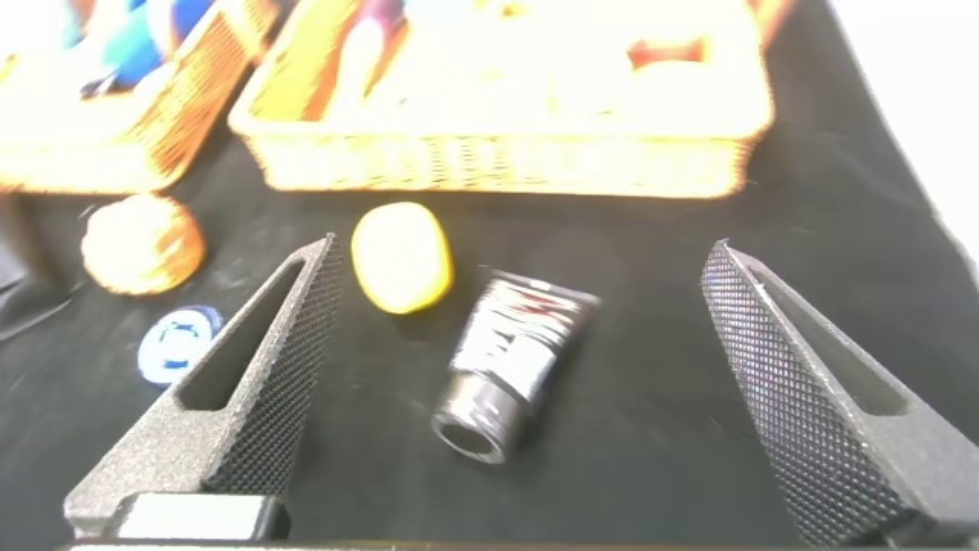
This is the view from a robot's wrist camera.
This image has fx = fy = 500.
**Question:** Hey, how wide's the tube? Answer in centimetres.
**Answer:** 5.5 centimeters

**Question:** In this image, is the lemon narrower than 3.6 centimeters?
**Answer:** no

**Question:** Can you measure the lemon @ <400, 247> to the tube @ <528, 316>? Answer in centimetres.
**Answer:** 9.5 centimeters

